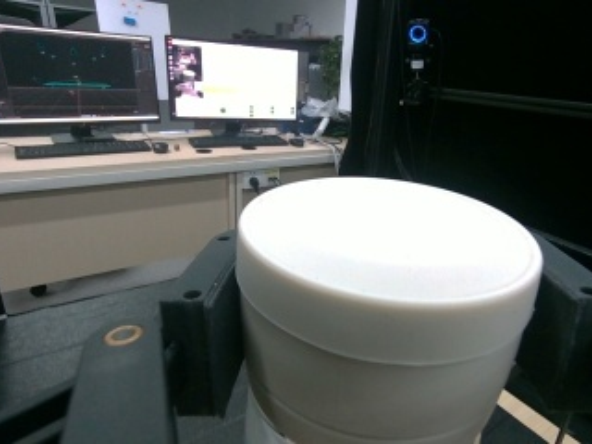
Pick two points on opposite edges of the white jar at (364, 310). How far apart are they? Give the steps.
Real size: about 5.1 cm
Endpoints: (243, 310), (531, 310)
Apparent size = 531 - 243 = 288 px
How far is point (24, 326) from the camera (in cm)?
23.1
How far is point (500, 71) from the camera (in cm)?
112.3
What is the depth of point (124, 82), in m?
1.55
